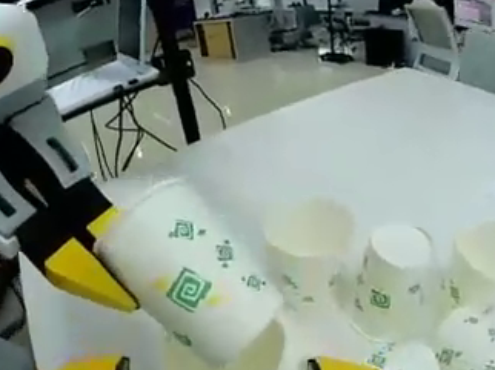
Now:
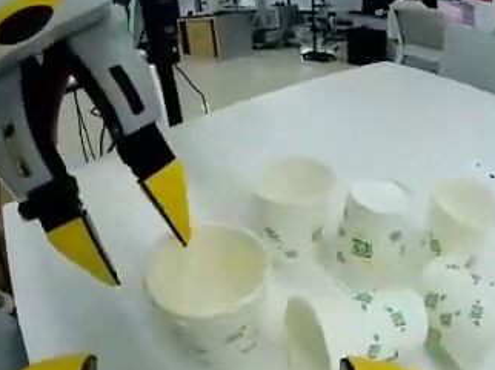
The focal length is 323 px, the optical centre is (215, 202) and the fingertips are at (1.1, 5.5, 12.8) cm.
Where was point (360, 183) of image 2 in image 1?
[381, 228]
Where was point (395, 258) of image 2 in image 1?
[413, 308]
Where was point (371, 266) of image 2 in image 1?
[388, 316]
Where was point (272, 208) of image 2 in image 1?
[288, 258]
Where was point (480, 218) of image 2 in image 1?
out of view
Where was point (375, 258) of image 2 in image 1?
[393, 309]
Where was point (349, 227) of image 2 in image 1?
[368, 277]
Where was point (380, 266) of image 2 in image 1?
[397, 316]
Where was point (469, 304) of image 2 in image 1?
[483, 364]
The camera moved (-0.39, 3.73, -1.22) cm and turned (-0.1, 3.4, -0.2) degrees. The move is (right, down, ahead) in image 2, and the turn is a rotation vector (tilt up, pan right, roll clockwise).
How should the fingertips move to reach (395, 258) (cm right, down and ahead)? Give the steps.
In image 1: (413, 308)
Lens distortion: too large to triangulate
Estimated depth ~ 22.7 cm
Right of the camera ~ 14.4 cm
Down from the camera ~ 4.5 cm
Offset = (right, down, depth) - fingertips = (14.4, 4.5, 22.7) - (1.1, 5.5, 12.8) = (13.3, -1.0, 9.9) cm
Is that point where the fingertips would close? no
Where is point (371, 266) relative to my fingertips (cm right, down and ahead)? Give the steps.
In image 1: (388, 316)
Lens distortion: too large to triangulate
Estimated depth ~ 23.4 cm
Right of the camera ~ 12.5 cm
Down from the camera ~ 5.1 cm
Offset = (right, down, depth) - fingertips = (12.5, 5.1, 23.4) - (1.1, 5.5, 12.8) = (11.4, -0.4, 10.6) cm
Is that point where the fingertips would close? no
